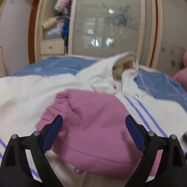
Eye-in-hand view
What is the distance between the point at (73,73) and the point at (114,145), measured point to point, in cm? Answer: Around 32.8 centimetres.
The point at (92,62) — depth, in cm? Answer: Around 65.6 centimetres.
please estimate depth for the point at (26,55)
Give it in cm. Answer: Around 161.1 centimetres.
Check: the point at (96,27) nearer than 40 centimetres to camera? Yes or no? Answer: No.
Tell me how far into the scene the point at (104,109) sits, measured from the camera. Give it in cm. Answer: Around 17.0 centimetres.
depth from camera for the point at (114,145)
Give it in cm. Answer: Around 11.6 centimetres.
